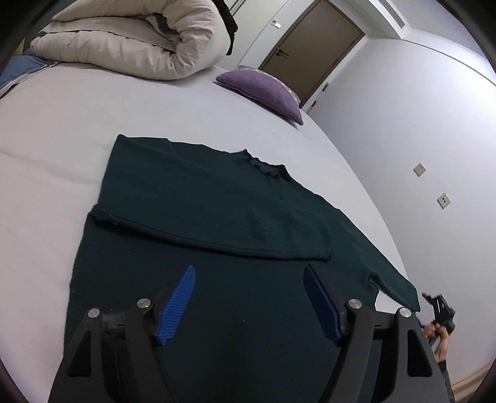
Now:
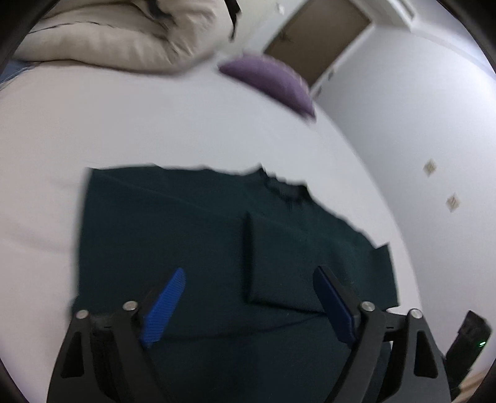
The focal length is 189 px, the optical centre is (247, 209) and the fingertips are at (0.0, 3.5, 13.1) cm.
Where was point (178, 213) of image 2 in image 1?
[181, 166]
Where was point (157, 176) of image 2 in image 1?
[166, 145]
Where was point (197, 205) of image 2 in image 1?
[195, 164]
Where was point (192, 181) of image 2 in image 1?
[192, 152]
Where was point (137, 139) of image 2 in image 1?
[152, 123]
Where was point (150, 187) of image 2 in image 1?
[161, 149]
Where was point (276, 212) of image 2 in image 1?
[256, 179]
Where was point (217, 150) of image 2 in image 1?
[212, 137]
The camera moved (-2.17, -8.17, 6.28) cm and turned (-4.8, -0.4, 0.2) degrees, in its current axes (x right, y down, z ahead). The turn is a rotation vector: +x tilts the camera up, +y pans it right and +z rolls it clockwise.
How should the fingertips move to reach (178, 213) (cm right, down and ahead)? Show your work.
Same point in image 1: (181, 166)
Lens distortion: small
Corrected for the turn = (181, 166) rotated by (4.8, 0.4, -0.2) degrees = (181, 149)
Disparity in y = 149 - 213 = -64 px
Pixels from centre = 149 - 209 = -60 px
Depth = (focal length × move down - pixels from centre × move ahead) / disparity = (189 × (-8.17) - (-60) × 6.28) / (-64) = (-1544.13 - (-376.8)) / (-64) = -1167.33 / (-64) = 18.2 cm
Right of the camera ≈ -7.0 cm
Down from the camera ≈ 0.4 cm
Offset = (right, down, depth) - fingertips = (-7.0, 0.4, 18.2) - (0.0, 3.5, 13.1) = (-7.0, -3.1, 5.1) cm
Between the fingers? no
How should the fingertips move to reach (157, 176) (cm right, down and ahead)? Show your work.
Same point in image 1: (166, 145)
Lens distortion: too large to triangulate
Depth by eye ≈ 18.6 cm
Right of the camera ≈ -9.8 cm
Down from the camera ≈ -3.6 cm
Offset = (right, down, depth) - fingertips = (-9.8, -3.6, 18.6) - (0.0, 3.5, 13.1) = (-9.8, -7.1, 5.5) cm
Between the fingers? no
